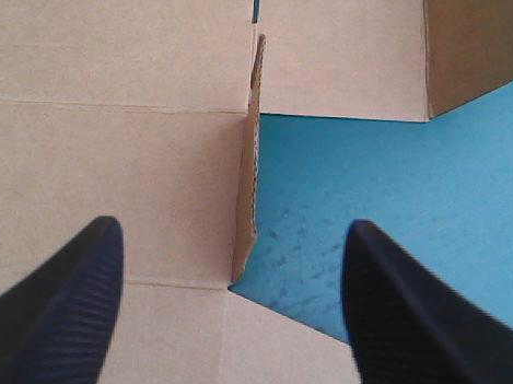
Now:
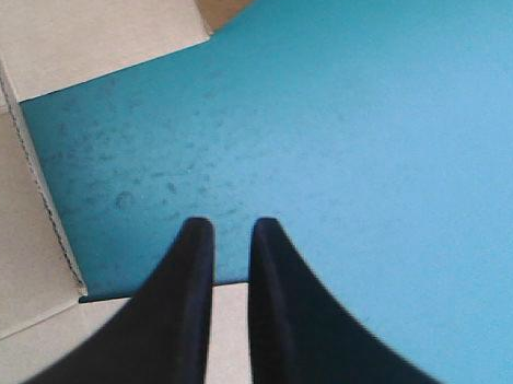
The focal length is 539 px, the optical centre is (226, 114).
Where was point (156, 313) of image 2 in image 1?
on the gripper
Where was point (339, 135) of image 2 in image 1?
[422, 154]
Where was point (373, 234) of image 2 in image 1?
[485, 245]
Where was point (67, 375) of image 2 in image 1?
on the gripper
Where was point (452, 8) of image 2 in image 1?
hidden
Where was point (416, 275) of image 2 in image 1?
out of view
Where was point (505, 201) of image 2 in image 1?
out of view
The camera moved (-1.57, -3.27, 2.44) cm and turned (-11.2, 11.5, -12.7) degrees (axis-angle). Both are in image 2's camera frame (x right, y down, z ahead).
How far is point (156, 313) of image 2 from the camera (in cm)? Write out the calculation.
Match in image 1: it moves with the camera, so can't triangulate
Depth ≈ 8.0 cm
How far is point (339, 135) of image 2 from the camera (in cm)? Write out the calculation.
Match in image 1: (422, 154)
Lens distortion: small
With the camera's turn undone = (422, 154) rotated by (11.2, -11.5, 12.7) degrees = (305, 78)
Shift in y = 78 - 135 = -57 px
Pixels from centre = 78 - 114 = -36 px
Depth = (focal length * move down - pixels from centre * move ahead) / shift = (539 * (-3.27) - (-36) * 2.44) / (-57) = (-1762.53 - (-87.84)) / (-57) = -1674.69 / (-57) = 29.4 cm
